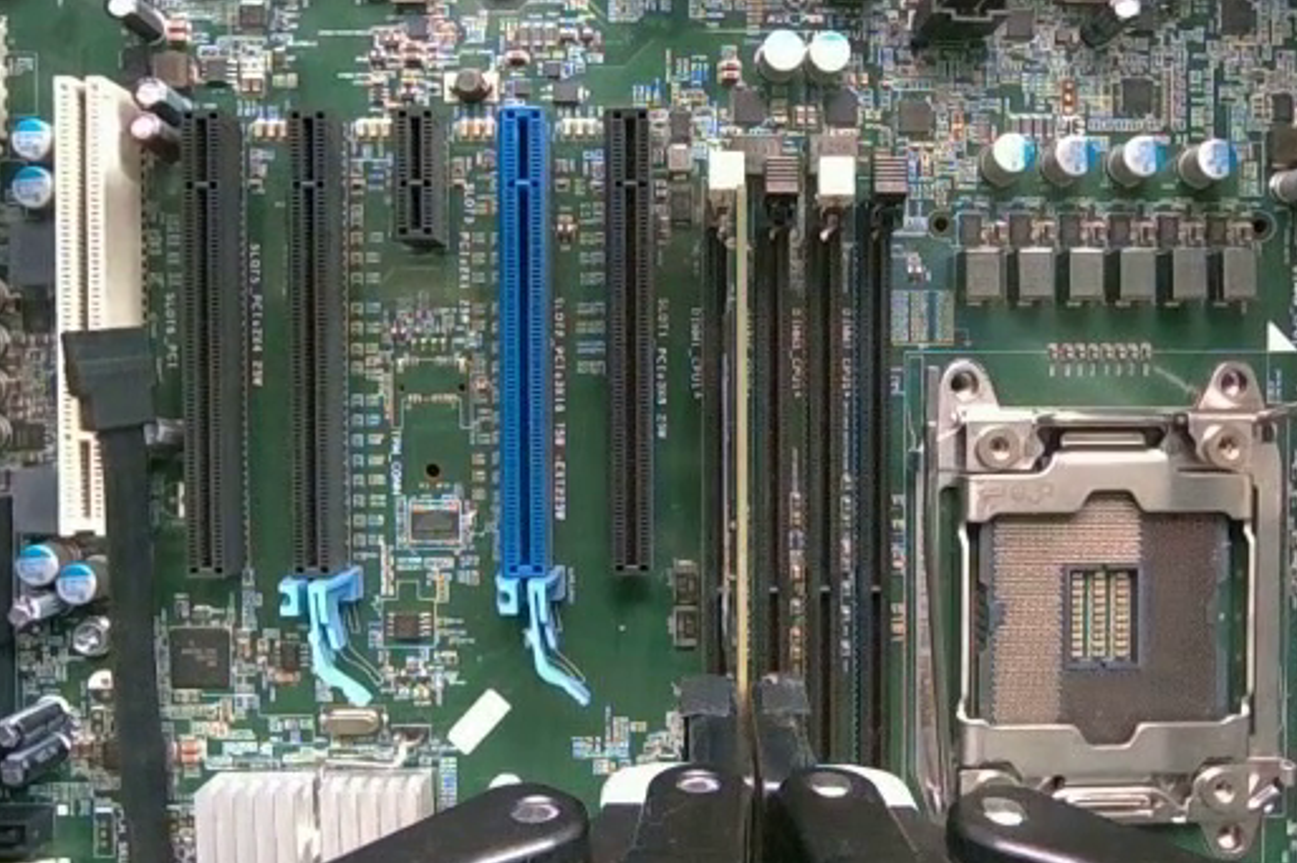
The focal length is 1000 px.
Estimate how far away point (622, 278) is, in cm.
19.6
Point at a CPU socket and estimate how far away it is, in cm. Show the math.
Position in the image: (1098, 546)
Edges: (917, 608), (1280, 612)
Size in pixels = √((1280 − 917)² + (612 − 608)²) = 363 px
Physical size ≈ 7.6 cm
Depth = focal length × physical size ÷ size in pixels = 1000 × 7.6 ÷ 363 = 20.9 cm
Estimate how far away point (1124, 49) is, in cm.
20.3
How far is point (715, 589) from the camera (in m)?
0.201
